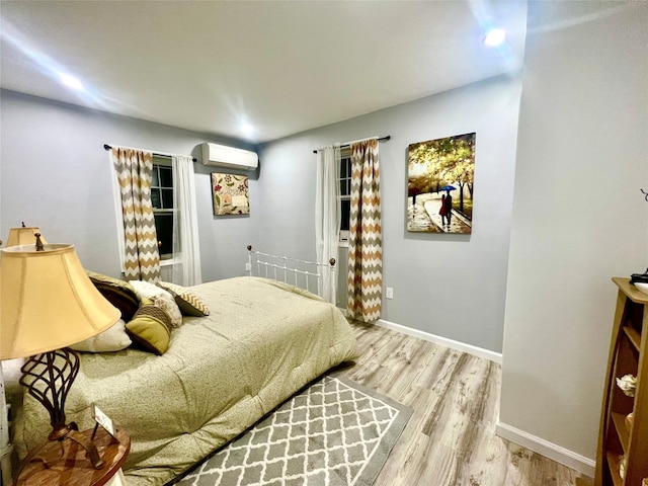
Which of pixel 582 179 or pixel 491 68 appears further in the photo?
pixel 491 68

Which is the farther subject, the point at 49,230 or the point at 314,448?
the point at 49,230

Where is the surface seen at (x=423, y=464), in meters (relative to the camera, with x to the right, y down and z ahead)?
(0.54, 1.20, 1.42)

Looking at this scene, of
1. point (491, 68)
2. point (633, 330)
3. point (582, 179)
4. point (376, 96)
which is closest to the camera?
point (633, 330)

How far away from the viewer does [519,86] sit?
6.86ft

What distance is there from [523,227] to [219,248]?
11.9ft

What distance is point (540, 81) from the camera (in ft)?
4.38

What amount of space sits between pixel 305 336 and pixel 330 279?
1.26m

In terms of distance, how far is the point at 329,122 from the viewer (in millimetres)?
3227

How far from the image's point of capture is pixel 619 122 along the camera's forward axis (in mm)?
1170

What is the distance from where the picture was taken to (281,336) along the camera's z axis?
1804 millimetres

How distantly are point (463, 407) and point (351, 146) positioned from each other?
2626 mm

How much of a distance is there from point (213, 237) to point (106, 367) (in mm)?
2649

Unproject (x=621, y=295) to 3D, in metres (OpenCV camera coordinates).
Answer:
(1.25, 0.22, 1.11)

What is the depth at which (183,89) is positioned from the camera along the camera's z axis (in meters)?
2.35

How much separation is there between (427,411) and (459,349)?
0.99 m

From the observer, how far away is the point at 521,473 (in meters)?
1.37

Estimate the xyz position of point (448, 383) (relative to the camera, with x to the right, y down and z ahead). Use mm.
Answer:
(988, 1116, 2088)

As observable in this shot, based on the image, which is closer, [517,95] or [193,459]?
[193,459]

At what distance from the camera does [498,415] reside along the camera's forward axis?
5.47 ft

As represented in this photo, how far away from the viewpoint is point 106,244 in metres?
2.91

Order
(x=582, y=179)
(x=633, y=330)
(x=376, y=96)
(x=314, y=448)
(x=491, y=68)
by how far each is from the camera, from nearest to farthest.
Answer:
(x=633, y=330) < (x=582, y=179) < (x=314, y=448) < (x=491, y=68) < (x=376, y=96)

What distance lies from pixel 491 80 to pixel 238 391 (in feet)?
9.87
